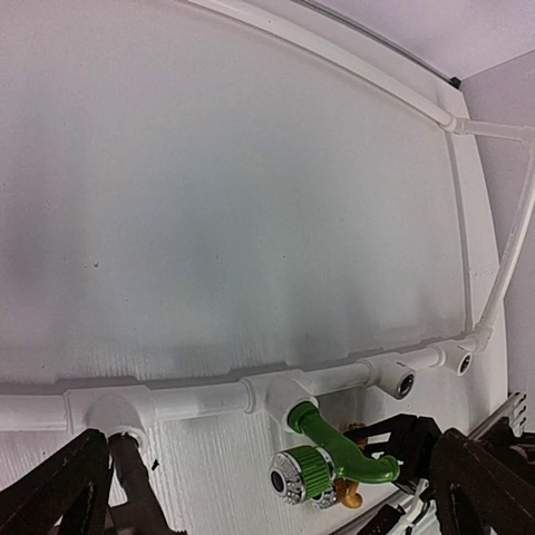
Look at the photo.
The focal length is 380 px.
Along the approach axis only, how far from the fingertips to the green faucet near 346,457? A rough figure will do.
9 centimeters.
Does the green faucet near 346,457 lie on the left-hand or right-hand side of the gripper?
Right.
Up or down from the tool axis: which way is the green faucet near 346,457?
Down.
